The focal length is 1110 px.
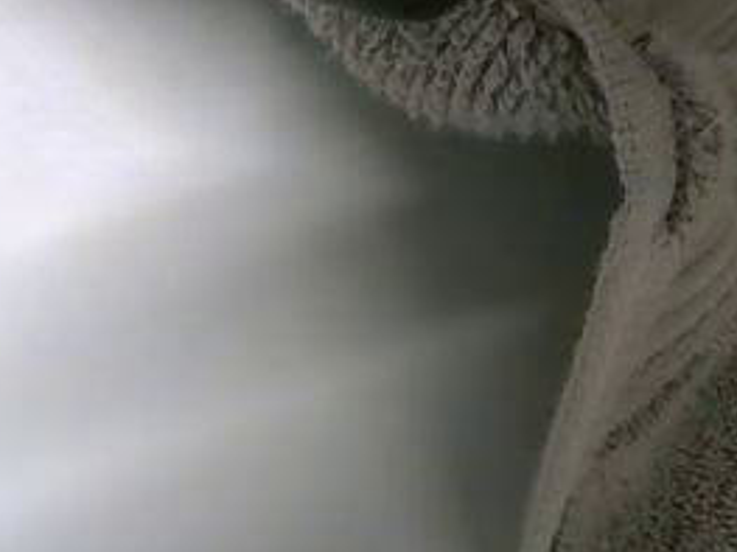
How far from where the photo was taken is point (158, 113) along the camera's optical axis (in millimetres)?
181

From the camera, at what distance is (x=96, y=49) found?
0.186 m

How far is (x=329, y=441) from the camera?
15.8 cm

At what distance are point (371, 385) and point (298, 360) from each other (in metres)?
0.011

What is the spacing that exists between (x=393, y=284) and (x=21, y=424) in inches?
2.17

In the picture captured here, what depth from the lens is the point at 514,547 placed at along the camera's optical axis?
0.155 m

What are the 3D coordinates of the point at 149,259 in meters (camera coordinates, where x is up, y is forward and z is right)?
(0.003, 0.168, -0.031)

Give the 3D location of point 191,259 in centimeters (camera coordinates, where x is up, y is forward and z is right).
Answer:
(0.3, 16.9, -2.6)

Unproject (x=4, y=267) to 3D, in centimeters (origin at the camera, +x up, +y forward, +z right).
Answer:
(0.2, 16.2, -5.0)

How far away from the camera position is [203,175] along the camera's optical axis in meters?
0.177

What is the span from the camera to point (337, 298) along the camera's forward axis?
17.0 cm

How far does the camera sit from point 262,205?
0.579 feet

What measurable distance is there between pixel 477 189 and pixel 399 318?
0.029m

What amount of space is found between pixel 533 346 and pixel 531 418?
1.2cm

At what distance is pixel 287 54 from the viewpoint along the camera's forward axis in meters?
0.193

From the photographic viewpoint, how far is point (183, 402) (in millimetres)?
157
